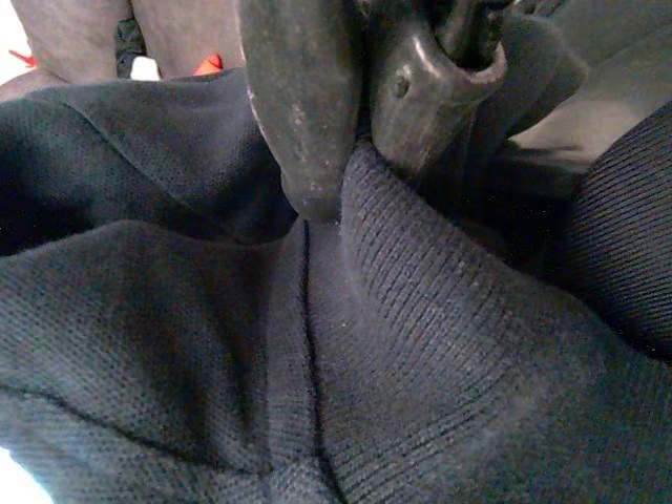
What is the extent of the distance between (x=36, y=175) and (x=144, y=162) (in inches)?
0.89

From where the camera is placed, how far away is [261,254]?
0.085m

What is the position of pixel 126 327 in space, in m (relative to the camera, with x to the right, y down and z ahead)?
(-0.028, 0.010, 0.057)

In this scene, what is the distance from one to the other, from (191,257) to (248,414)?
0.029m

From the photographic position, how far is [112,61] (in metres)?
0.827

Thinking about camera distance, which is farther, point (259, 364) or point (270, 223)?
point (270, 223)

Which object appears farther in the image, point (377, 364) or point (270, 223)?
point (270, 223)

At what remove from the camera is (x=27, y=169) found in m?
0.083

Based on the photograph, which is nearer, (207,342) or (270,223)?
(207,342)

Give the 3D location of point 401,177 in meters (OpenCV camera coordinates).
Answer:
(0.011, -0.012, 0.064)

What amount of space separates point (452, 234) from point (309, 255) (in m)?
0.032

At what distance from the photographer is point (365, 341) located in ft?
0.207

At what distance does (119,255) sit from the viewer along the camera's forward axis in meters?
0.063

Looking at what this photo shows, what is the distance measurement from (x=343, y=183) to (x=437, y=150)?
0.015 m

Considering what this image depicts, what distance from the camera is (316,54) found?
5.3cm

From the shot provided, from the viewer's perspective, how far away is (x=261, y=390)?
2.49 inches

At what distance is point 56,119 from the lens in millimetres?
86

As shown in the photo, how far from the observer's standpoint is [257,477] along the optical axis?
5.6 centimetres

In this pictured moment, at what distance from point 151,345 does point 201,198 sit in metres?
0.050

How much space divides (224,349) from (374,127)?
0.133 ft

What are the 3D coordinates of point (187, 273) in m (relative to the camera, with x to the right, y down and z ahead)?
(-0.025, 0.003, 0.070)
